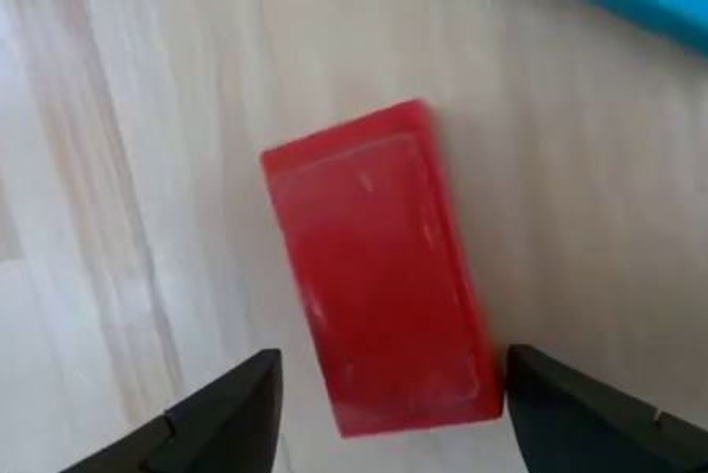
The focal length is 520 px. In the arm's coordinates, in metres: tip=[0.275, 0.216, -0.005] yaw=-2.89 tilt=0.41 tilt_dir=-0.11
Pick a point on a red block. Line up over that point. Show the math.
Red block: pixel (381, 269)
Where the gripper would land: (401, 371)
Error right in the picture ≈ 0.000 m
Error up in the picture ≈ 0.025 m
Picture right, in the arm's axes = (cos(yaw), sin(yaw)) = (cos(-2.89), sin(-2.89)) = (-0.969, -0.249)
Picture up, in the arm's axes = (-sin(yaw), cos(yaw)) = (0.249, -0.969)
Move = error right × picture right + error up × picture up = 0.000 × (-0.969, -0.249) + 0.025 × (0.249, -0.969) = (0.006, -0.024) m
New position = tip + move = (0.275, 0.216) + (0.006, -0.024) = (0.281, 0.192) m
Length of the move = √(0.006² + (-0.024)²) = 0.025 m
Lined up to begin with (within 0.02 m)? 0.025 ≥ 0.02, so no
